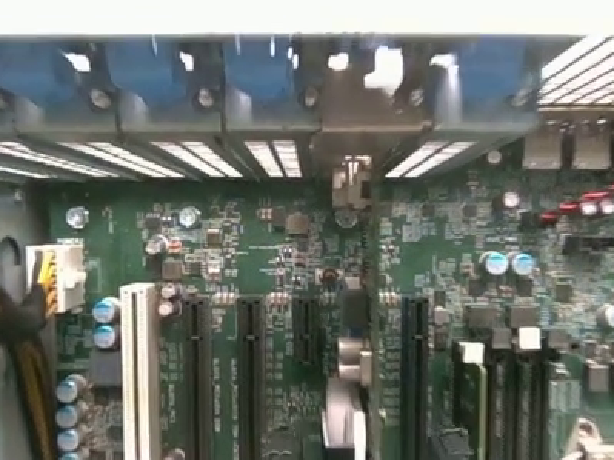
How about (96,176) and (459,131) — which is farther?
(96,176)

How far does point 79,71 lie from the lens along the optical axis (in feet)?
0.390

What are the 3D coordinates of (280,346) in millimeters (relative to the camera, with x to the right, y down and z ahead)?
(-10, 45, 229)

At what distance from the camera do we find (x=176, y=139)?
132mm

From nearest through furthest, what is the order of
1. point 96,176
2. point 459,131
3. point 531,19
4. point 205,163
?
point 531,19 < point 459,131 < point 205,163 < point 96,176

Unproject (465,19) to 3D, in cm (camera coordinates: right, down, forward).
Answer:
(2.0, -2.7, 7.8)

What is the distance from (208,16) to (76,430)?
0.626 ft

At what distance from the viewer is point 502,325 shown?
0.226 metres

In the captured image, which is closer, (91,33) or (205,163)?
(91,33)

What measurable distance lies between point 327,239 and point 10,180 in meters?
0.111

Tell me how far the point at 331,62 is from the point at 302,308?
0.117 m

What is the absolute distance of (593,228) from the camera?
22.6 cm

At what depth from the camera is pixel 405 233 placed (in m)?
0.228

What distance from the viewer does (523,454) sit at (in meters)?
0.224

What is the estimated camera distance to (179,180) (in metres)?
0.230

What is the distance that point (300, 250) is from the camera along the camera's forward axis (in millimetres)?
229

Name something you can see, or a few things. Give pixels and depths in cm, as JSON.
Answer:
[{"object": "motherboard", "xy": [577, 279], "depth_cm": 22.7}]

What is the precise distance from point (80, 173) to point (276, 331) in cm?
8.9
